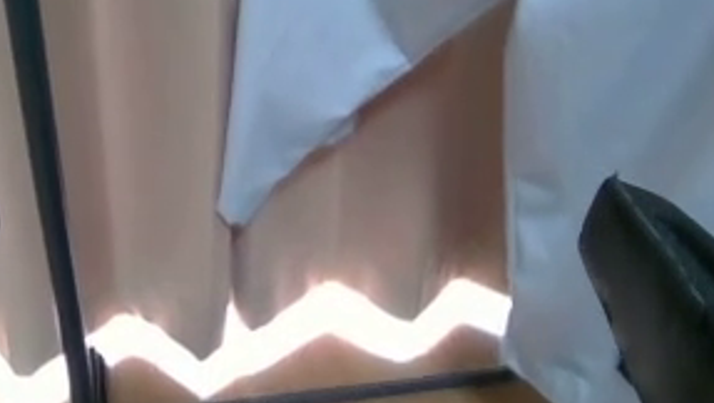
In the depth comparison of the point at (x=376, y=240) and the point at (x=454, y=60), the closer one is the point at (x=454, y=60).
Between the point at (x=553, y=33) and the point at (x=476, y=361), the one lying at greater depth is the point at (x=476, y=361).
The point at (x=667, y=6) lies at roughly 22.3 inches from the camera.
